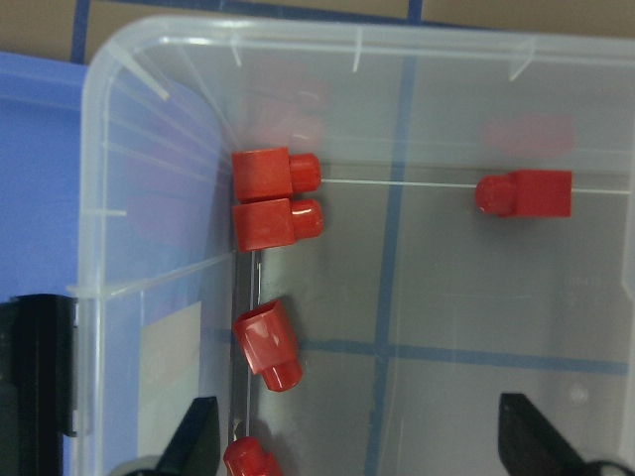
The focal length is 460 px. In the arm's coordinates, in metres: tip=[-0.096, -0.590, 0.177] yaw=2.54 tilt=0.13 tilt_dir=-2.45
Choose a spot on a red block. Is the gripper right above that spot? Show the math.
Red block: pixel (528, 193)
Where the gripper would land: (331, 321)
Gap right in the image ≈ 0.129 m
Gap up in the image ≈ 0.087 m
Image right, in the arm's axes = (cos(yaw), sin(yaw)) = (cos(2.54), sin(2.54)) = (-0.824, 0.566)
Image up, in the arm's axes = (-sin(yaw), cos(yaw)) = (-0.566, -0.824)
Move = gap right · image right + gap up · image up = 0.129 · (-0.824, 0.566) + 0.087 · (-0.566, -0.824) = (-0.156, 0.001) m
Target = tip + move = (-0.096, -0.590) + (-0.156, 0.001) = (-0.252, -0.589) m
Distance to move = √((-0.156)² + 0.001²) = 0.156 m
Lined up (within 0.02 m)? 0.156 ≥ 0.02, so no
